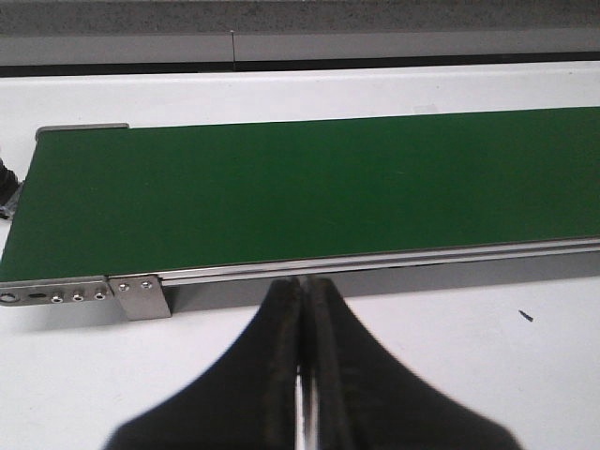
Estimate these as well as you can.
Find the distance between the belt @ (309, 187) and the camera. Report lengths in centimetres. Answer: 38.4 centimeters from the camera.
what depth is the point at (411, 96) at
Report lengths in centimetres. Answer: It's 56.7 centimeters away.
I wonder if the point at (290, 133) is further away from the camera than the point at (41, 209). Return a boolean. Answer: True
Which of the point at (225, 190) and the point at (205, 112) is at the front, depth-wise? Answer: That would be the point at (225, 190).
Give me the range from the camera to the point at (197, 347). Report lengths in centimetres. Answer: Maybe 36.5 centimeters.
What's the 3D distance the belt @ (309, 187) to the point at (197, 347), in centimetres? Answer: Looks like 15.6 centimeters.
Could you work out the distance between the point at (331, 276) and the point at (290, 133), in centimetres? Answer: Approximately 13.5 centimeters.
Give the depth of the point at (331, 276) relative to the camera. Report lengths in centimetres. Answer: 41.1 centimeters from the camera.
